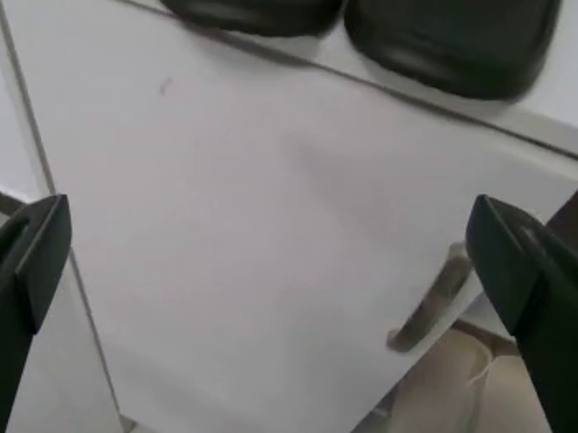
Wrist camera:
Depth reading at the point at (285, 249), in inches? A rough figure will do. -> 12 inches
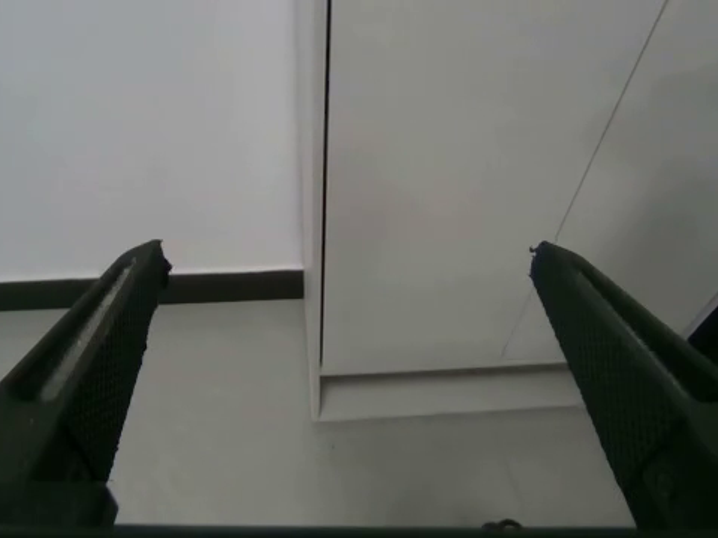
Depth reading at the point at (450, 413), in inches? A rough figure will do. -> 34 inches
